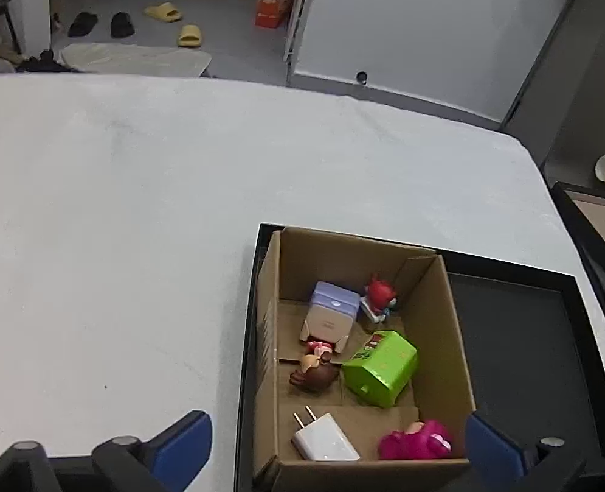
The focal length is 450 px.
Estimate the distance from the camera to the spot at (110, 39). Report lengths in centimeters. Number only.

183.1

Guess how far the spot at (189, 207) is from the lens. Report lengths in centimeters. Number only.

53.6

Looking at this photo, would you say the spot at (245, 161) is nearer to the camera than the spot at (140, 316)? Return a boolean.

False

I'd like to know the distance between the spot at (189, 207) and the spot at (173, 75). Report lengths in centimeters. Number only.

129.2

How far away from the viewer does the spot at (497, 277) sit in centimeters? Number only.

53.1

What's the z-distance of the spot at (279, 134) from the camera in centimeters? Number only.

67.4

Please report the distance between the lens and the spot at (173, 75). Report lengths in centimeters. Number only.

161.4

